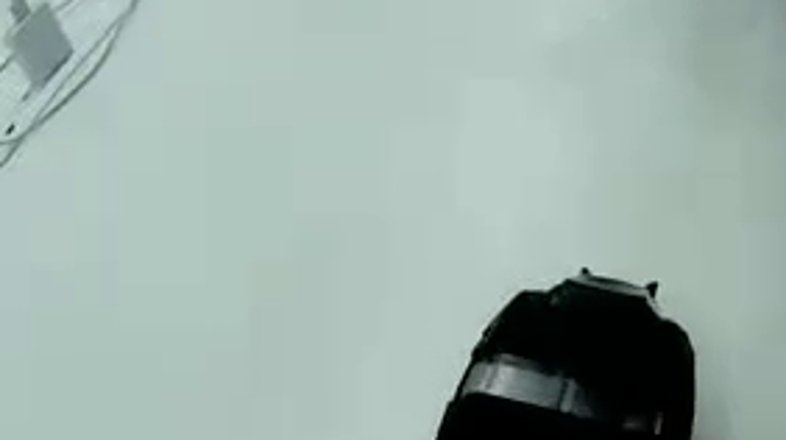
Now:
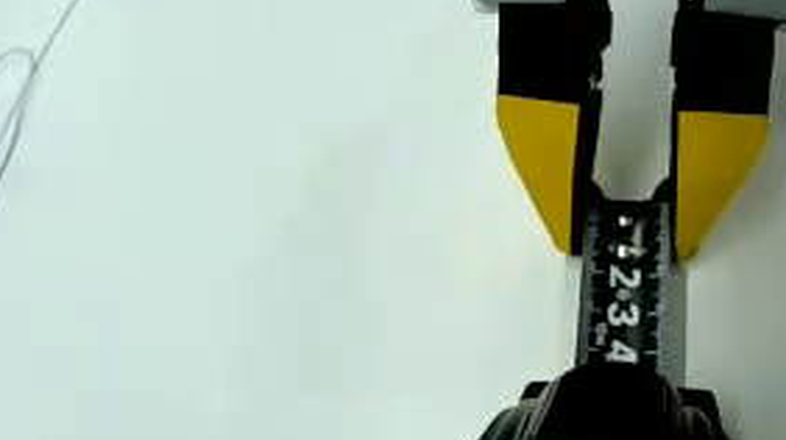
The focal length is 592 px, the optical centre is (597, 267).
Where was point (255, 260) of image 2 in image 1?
[324, 205]
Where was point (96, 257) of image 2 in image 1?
[170, 174]
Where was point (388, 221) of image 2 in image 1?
[445, 200]
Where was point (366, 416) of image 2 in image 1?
[393, 342]
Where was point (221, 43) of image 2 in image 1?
[322, 32]
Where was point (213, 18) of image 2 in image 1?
[317, 10]
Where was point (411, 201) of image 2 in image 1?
[466, 189]
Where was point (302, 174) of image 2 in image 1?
[379, 149]
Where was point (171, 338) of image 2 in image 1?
[231, 250]
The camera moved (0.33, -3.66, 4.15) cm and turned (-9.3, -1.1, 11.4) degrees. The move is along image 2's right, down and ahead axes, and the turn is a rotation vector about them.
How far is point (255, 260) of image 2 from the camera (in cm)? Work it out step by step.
Match in image 1: (324, 205)
Lens distortion: too large to triangulate
Estimated depth ≈ 17.8 cm
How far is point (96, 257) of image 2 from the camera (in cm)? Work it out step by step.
Match in image 1: (170, 174)
Lens distortion: too large to triangulate
Estimated depth ≈ 18.6 cm
